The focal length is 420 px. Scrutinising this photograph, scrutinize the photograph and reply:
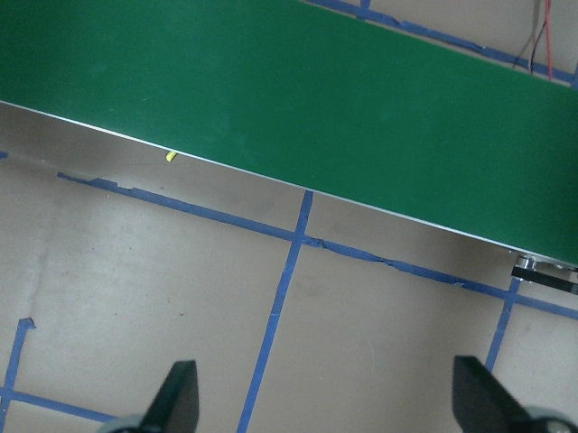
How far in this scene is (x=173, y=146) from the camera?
353 millimetres

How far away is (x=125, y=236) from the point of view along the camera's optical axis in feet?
1.411

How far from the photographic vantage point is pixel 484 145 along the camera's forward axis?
0.369 metres

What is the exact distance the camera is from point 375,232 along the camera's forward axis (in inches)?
17.38

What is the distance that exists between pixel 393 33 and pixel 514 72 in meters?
0.112

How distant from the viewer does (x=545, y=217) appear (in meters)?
0.375

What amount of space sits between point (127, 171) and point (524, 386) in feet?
1.598

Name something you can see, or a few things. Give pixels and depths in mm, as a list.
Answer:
- belt [316, 81]: 358 mm

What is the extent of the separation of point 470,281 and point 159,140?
1.138 feet

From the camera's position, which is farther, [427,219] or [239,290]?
[239,290]

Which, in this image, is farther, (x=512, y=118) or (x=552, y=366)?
(x=552, y=366)

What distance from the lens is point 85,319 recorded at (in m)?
0.434

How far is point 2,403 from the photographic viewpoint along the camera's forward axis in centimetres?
43.7

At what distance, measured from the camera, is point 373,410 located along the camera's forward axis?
1.496ft

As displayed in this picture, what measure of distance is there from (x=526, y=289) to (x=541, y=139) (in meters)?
0.173

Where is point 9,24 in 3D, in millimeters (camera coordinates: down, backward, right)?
(-159, -343, -235)

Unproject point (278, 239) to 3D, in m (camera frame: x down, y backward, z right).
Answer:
(0.025, -0.437, -0.015)
